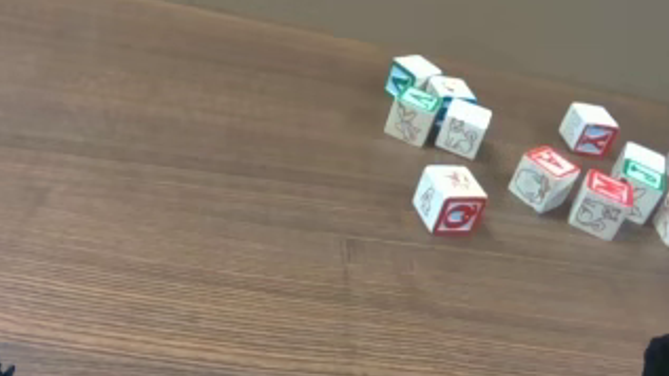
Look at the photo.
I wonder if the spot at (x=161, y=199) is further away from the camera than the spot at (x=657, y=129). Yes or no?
No
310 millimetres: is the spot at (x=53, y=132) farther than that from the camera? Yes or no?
Yes
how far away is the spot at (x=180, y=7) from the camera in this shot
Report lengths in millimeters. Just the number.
597
